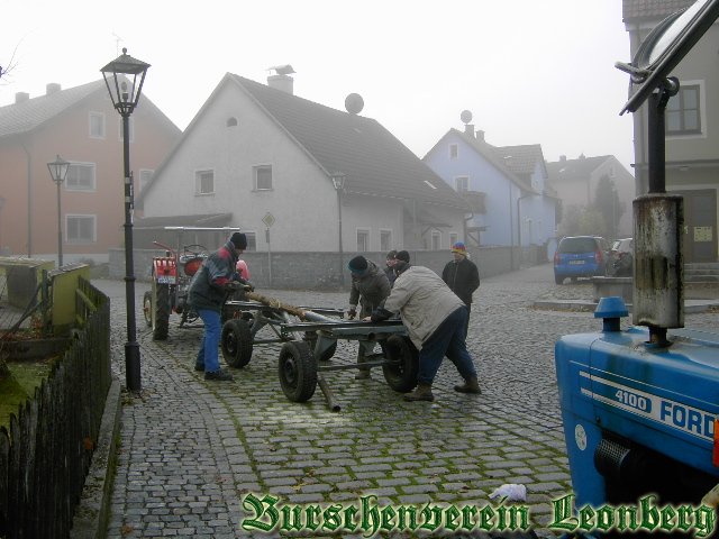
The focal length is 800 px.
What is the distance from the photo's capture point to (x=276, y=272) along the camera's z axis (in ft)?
89.1

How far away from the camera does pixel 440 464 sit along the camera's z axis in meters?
6.04

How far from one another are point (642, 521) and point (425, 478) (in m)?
3.06

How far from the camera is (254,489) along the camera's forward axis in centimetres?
544

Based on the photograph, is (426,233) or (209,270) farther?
(426,233)

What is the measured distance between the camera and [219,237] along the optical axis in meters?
25.5

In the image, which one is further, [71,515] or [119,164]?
[119,164]

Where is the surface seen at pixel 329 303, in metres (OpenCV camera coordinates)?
(-0.78, 0.90, 21.03)

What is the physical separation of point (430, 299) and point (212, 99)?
28.7 meters

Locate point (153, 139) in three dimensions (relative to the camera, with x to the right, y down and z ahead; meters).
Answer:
(-12.07, -7.60, 46.72)

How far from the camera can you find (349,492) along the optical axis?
5.38 metres

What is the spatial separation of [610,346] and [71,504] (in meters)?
2.77

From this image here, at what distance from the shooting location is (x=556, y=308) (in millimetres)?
19234

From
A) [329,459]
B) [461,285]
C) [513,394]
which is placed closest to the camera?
[329,459]

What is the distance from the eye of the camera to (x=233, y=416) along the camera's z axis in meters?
7.68

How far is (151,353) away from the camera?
11984mm

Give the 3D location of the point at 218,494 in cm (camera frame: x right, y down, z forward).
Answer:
(-94, 150, 531)

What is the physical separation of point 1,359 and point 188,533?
5.22 meters

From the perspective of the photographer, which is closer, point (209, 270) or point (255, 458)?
point (255, 458)

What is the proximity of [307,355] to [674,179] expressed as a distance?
19.6m

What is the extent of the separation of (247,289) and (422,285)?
3.01m

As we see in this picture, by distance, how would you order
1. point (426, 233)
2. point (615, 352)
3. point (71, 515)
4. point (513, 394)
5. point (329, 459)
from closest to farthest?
point (615, 352), point (71, 515), point (329, 459), point (513, 394), point (426, 233)

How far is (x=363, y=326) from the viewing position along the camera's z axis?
8570mm
